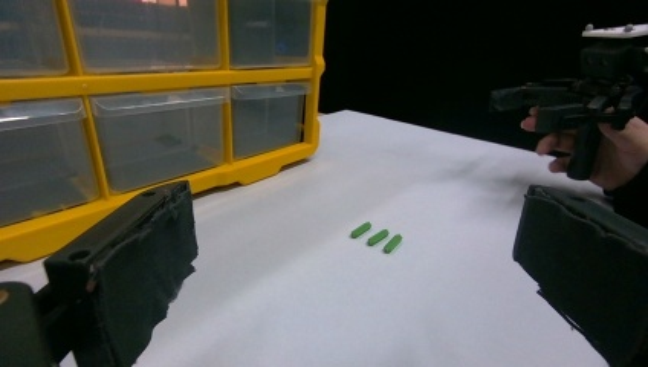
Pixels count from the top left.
**depth from camera for the spot at (343, 308)
Roughly is fine.**
The spot at (343, 308) sits about 215 mm away.

**Q: distance between the spot at (194, 184) and the spot at (343, 308)? Roughly is fine.**
Somewhere around 190 mm.

**Give the 3D distance separating the spot at (324, 231) and the spot at (248, 16). Roughly is fine.**
About 217 mm.

**Please report how much more distance separates the camera from the spot at (439, 101) than from the spot at (248, 16). Roughly is fine.**
The spot at (439, 101) is 472 mm farther back.

**I need to know which is nearer the camera, the spot at (233, 291) or the spot at (194, 184).**
I'd say the spot at (233, 291).

**How much distance separates the camera from the spot at (324, 231)? Roughly is fine.**
It's 296 mm away.

**In the actual world, the spot at (439, 101) is how far from the spot at (233, 291)? Roughly is fine.**
Roughly 711 mm.

**the depth at the spot at (416, 320)? Roughly is fine.**
Roughly 211 mm.

